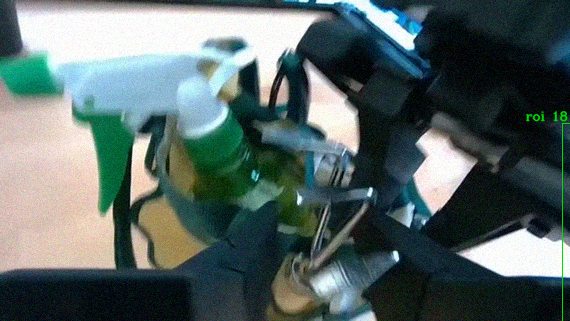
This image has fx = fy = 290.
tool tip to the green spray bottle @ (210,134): 2 in
